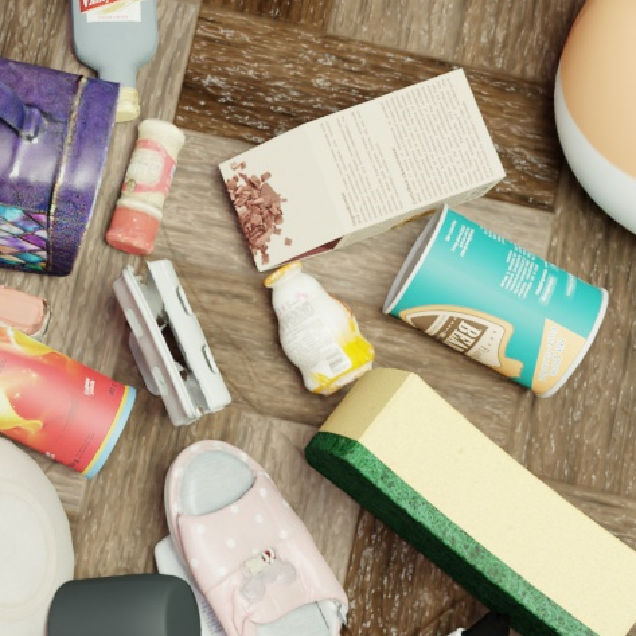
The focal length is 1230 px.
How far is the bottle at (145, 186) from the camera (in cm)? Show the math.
Edges: (166, 121), (126, 252)
Real size: about 11.3 cm
Size in pixels = sqrt((166 - 126)^2 + (252 - 121)^2) = 137 px
Depth = focal length * real size / size in pixels = 1230 * 11.3 / 137 = 101.5 cm
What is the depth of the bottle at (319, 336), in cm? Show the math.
Edges: (277, 268), (350, 383)
Real size: about 11.0 cm
Size in pixels = sqrt((350 - 277)^2 + (383 - 268)^2) = 136 px
Depth = focal length * real size / size in pixels = 1230 * 11.0 / 136 = 99.5 cm
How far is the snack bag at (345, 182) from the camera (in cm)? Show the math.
Edges: (237, 216), (485, 124)
Real size: about 21.8 cm
Size in pixels = sqrt((485 - 237)^2 + (216 - 124)^2) = 265 px
Depth = focal length * real size / size in pixels = 1230 * 21.8 / 265 = 101.2 cm
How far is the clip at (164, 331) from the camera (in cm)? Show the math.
Edges: (126, 266), (194, 422)
Real size: about 13.2 cm
Size in pixels = sqrt((194 - 126)^2 + (422 - 266)^2) = 170 px
Depth = focal length * real size / size in pixels = 1230 * 13.2 / 170 = 95.5 cm
